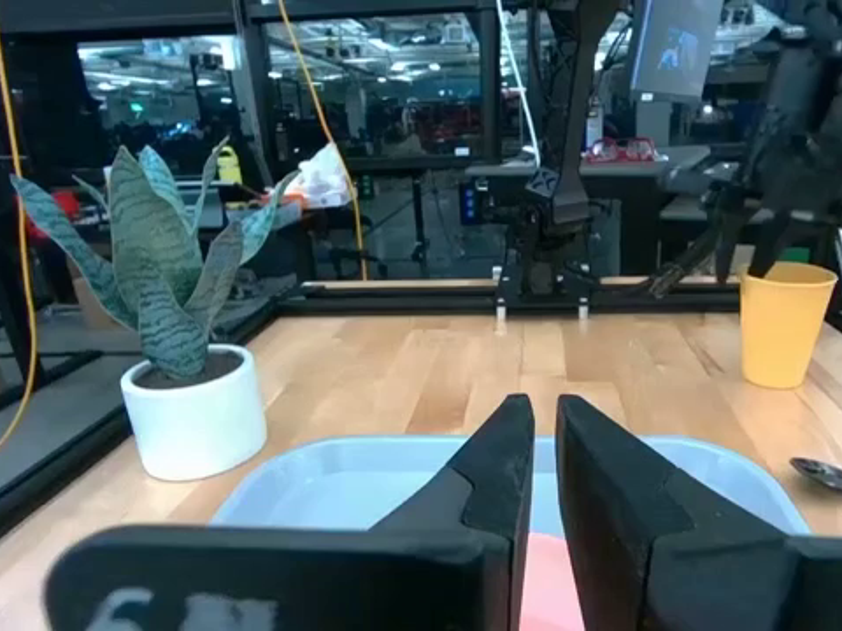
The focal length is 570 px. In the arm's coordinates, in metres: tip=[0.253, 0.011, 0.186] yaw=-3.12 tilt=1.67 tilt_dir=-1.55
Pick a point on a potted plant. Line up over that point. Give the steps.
Potted plant: pixel (192, 388)
Where the gripper would land: below the picture
Error right in the picture ≈ -0.230 m
Error up in the picture ≈ 0.283 m
Picture right, in the arm's axes = (cos(yaw), sin(yaw)) = (cos(-3.12), sin(-3.12)) = (-1.000, -0.022)
Picture up, in the arm's axes = (-sin(yaw), cos(yaw)) = (0.022, -1.000)
Move = error right * picture right + error up * picture up = -0.230 * (-1.000, -0.022) + 0.283 * (0.022, -1.000) = (0.236, -0.278) m
New position = tip + move = (0.253, 0.011) + (0.236, -0.278) = (0.489, -0.267) m
Distance to move = sqrt(0.236^2 + (-0.278)^2) = 0.365 m
Lined up before the move (within 0.02 m)? 0.365 >= 0.02, so no
